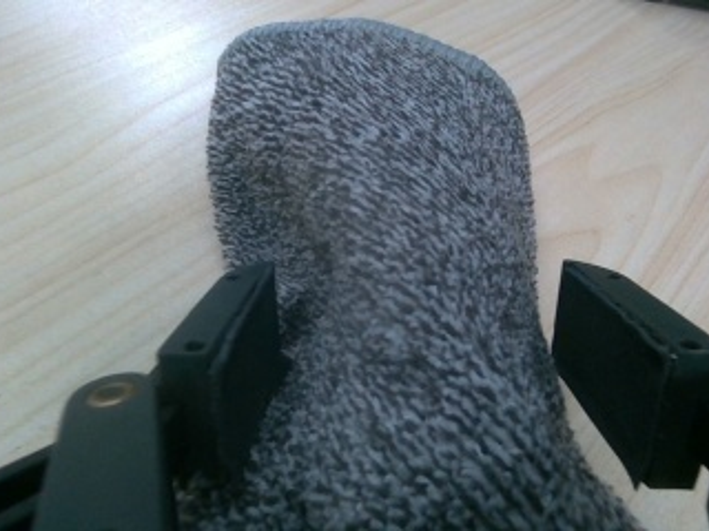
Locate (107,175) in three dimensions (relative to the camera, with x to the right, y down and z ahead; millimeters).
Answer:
(-75, -27, 149)

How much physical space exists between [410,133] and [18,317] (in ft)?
0.359

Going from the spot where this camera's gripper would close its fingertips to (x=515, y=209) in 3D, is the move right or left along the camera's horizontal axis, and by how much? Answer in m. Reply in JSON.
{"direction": "right", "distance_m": 0.021}

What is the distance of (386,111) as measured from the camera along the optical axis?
100 mm

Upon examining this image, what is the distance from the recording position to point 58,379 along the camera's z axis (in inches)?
4.68

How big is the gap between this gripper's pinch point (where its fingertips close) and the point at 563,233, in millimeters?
65

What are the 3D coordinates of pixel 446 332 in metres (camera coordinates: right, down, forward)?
(0.014, 0.010, 0.073)

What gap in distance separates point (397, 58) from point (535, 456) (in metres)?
0.094

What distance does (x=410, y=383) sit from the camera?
0.069 metres

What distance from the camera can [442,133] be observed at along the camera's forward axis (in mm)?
99

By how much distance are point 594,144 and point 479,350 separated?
130mm

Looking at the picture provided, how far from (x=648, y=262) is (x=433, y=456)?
4.62 inches

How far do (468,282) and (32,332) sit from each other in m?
0.111

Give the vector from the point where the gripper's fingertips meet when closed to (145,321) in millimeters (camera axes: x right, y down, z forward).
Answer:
(-68, 7, 14)

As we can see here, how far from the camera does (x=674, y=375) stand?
0.065 m

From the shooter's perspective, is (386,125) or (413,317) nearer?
(413,317)

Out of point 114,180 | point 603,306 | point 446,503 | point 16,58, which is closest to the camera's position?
point 446,503

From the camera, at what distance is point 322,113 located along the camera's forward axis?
0.335 feet

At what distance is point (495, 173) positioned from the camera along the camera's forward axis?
0.100 m

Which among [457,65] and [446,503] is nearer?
[446,503]

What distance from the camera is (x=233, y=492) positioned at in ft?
0.234

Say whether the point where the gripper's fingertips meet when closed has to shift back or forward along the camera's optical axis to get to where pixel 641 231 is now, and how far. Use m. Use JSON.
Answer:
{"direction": "forward", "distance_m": 0.036}

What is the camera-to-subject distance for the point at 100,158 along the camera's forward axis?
15.2 cm

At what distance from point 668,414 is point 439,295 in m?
0.037

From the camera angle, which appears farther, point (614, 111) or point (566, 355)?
point (614, 111)

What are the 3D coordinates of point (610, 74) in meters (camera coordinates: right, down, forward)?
(0.102, -0.077, 0.188)

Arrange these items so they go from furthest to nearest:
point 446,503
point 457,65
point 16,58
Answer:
point 16,58, point 457,65, point 446,503
